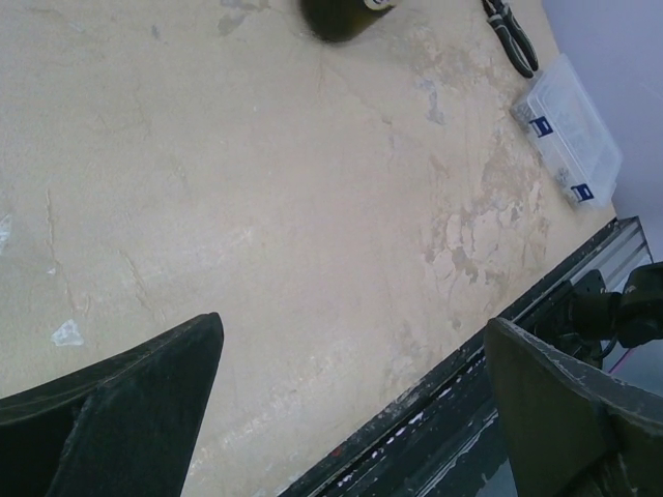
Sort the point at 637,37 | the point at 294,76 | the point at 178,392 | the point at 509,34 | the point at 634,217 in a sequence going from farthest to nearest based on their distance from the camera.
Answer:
the point at 634,217 → the point at 637,37 → the point at 509,34 → the point at 294,76 → the point at 178,392

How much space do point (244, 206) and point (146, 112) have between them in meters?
0.100

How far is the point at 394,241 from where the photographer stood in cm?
45.5

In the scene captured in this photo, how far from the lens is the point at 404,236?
46.2cm

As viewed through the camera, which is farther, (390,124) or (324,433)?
(390,124)

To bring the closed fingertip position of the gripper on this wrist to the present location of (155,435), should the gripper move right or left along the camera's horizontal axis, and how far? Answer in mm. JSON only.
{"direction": "left", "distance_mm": 48}

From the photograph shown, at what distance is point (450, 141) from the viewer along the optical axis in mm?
524

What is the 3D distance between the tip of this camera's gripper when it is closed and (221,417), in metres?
0.235

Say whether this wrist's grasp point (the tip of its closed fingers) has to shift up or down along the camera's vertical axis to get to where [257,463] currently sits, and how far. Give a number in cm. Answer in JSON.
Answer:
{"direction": "down", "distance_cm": 14.0}

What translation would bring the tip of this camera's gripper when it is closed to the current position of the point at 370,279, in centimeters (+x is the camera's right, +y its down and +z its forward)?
(3.1, 0.4, 28.4)

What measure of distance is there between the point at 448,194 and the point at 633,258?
1.464ft

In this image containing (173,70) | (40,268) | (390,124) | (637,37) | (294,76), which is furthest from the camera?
(637,37)

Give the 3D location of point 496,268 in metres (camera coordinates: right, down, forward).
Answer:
(0.204, 0.025, 0.533)

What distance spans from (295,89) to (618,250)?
0.599 meters

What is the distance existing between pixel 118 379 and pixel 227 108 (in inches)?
12.84

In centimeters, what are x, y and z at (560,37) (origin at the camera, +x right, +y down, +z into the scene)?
(40.0, -36.8, 74.1)

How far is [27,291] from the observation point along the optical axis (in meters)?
0.294

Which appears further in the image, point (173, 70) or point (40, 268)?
point (173, 70)

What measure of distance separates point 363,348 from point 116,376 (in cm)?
33.5

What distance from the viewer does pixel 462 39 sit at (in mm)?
569

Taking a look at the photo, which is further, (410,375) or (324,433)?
(410,375)

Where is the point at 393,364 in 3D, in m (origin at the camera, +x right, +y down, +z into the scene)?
(0.060, 0.113, 0.430)

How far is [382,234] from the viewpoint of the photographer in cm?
44.8

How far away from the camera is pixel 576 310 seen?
0.565 metres

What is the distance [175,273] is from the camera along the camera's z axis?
1.118 feet

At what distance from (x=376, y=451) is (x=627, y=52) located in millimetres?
714

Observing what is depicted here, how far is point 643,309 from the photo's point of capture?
0.470m
